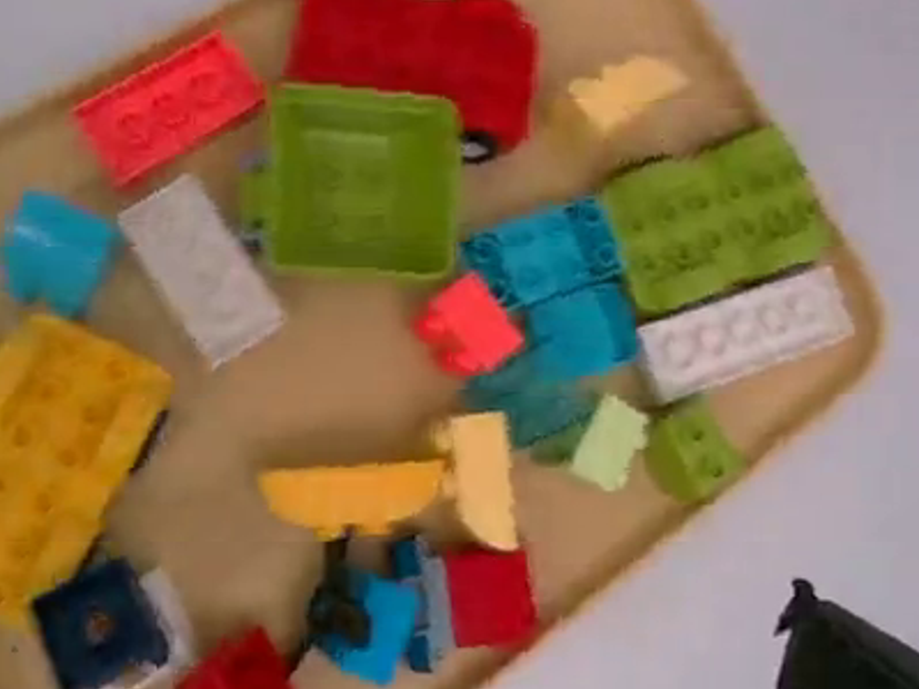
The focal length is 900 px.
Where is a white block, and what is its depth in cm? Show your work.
Position in the image: (712, 344)
Endpoints: (731, 298), (757, 372)
Apparent size = sqrt((757 - 731)^2 + (372 - 298)^2) = 78 px
Real size: about 3.2 cm
Depth = focal length * real size / apparent size = 900 * 3.2 / 78 = 36.9 cm
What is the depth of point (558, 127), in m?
0.36
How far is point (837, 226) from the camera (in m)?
0.39
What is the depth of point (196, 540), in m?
0.32
